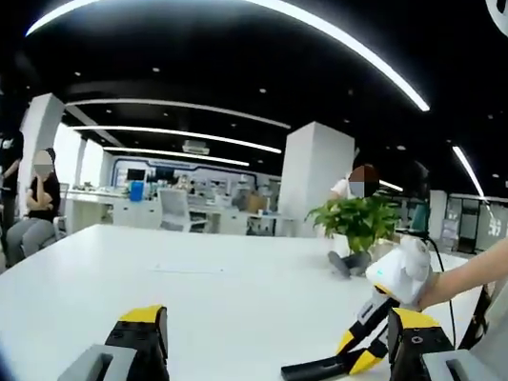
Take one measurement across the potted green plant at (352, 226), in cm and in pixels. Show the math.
Actual span ≈ 21.1 cm
Edges: (350, 199), (355, 253)
Apparent span = √((355 − 350)² + (253 − 199)²) = 54 px
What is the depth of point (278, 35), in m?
1.350
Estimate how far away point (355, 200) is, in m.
0.773
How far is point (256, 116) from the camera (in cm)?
311.6
